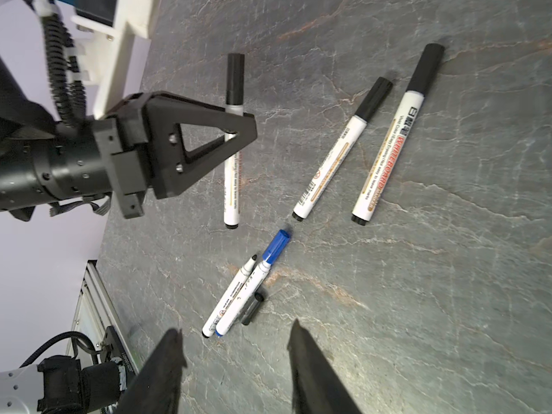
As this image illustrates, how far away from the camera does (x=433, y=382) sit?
0.727ft

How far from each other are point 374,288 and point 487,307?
0.068 meters

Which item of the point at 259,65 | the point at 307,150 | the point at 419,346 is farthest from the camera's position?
the point at 259,65

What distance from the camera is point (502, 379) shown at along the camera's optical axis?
0.200 m

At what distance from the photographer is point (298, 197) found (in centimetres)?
29.9

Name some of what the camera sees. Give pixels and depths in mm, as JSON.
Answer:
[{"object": "blue-capped pen", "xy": [249, 286], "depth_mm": 315}]

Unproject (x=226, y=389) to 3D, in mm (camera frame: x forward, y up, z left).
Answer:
(344, -193, 59)

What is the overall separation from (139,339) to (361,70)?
0.505 m

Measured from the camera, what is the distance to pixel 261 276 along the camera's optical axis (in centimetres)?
31.0

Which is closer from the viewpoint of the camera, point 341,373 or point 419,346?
point 419,346

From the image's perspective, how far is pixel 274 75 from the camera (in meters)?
0.335

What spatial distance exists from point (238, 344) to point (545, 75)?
1.096 ft

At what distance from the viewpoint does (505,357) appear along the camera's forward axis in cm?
20.0

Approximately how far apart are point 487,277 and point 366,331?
0.091 m

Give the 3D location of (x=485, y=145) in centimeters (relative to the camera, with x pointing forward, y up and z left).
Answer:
(20.9, 3.9, -13.6)

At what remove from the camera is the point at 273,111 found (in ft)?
1.084

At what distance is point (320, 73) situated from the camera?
0.294m

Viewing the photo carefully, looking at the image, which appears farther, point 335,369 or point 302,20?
point 302,20
